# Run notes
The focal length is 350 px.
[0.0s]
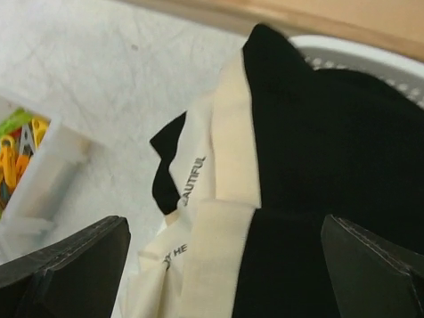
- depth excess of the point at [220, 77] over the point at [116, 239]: 187 mm
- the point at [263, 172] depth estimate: 260 mm
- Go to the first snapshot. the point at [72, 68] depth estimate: 476 mm
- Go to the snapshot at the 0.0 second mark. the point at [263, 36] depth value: 297 mm
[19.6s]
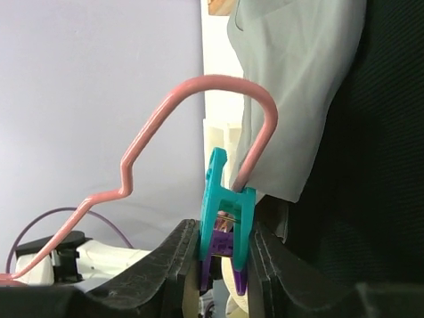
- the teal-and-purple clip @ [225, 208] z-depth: 131 mm
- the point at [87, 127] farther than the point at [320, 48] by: 679 mm
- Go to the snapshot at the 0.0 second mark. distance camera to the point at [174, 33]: 455 mm
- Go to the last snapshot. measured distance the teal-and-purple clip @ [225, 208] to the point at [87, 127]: 765 mm
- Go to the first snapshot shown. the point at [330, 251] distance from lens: 132 mm
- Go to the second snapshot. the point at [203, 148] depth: 918 mm
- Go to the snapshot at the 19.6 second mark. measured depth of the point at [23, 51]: 775 mm
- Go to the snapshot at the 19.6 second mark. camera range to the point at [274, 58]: 183 mm
